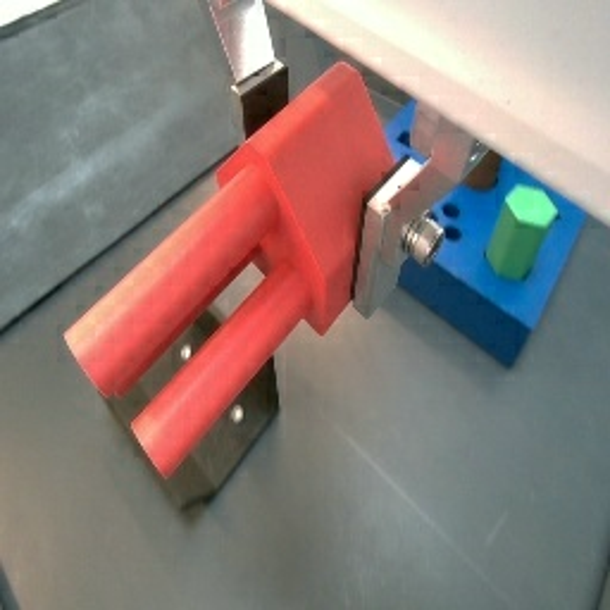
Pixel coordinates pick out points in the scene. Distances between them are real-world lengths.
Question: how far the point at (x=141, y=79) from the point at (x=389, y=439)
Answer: Roughly 448 mm.

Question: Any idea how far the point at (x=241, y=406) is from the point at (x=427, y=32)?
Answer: Roughly 302 mm.

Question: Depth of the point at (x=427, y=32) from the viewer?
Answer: Roughly 68 mm.

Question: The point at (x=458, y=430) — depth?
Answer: Roughly 329 mm.

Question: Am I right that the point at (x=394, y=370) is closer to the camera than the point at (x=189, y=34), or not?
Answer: Yes.

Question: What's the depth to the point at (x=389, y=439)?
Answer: Roughly 328 mm.

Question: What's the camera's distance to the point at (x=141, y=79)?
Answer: Roughly 482 mm.

